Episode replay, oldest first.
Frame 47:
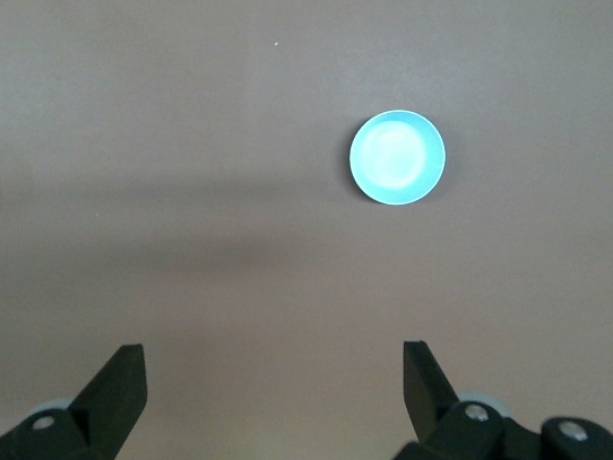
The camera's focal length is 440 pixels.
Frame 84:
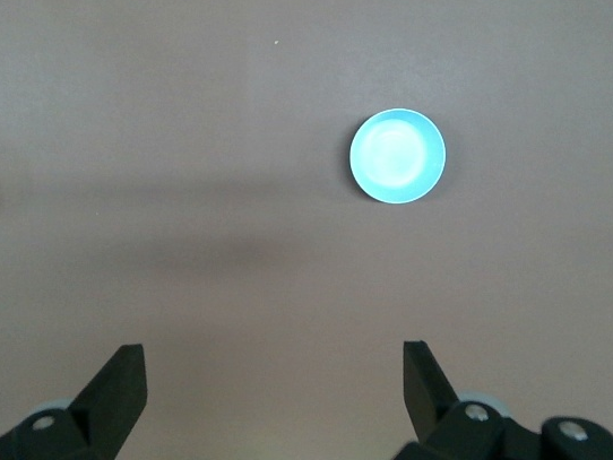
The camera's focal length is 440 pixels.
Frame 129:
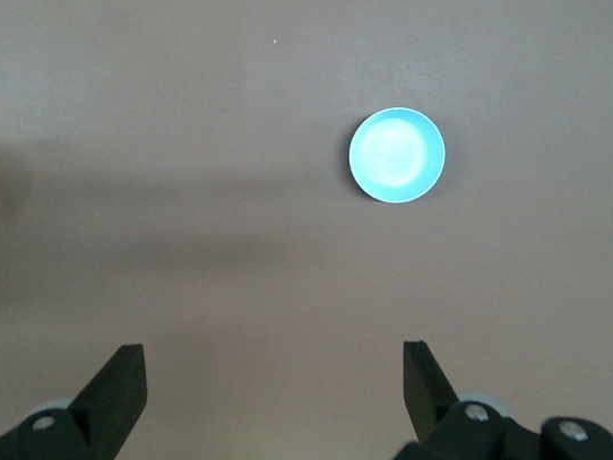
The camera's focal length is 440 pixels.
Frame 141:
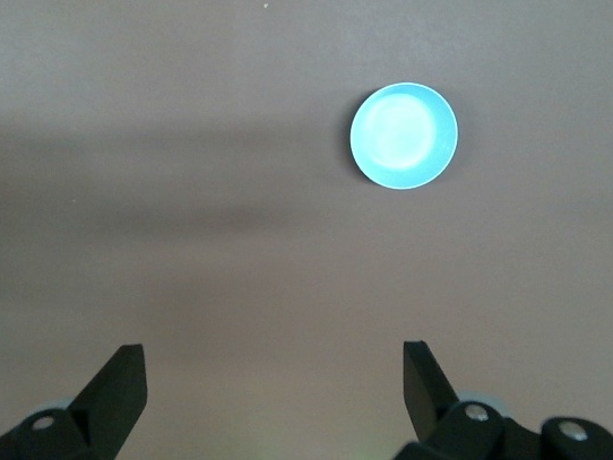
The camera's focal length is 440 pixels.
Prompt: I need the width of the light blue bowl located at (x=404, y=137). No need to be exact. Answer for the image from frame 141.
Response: 5 inches

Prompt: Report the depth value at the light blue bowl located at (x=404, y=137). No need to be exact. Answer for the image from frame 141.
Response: 21 inches

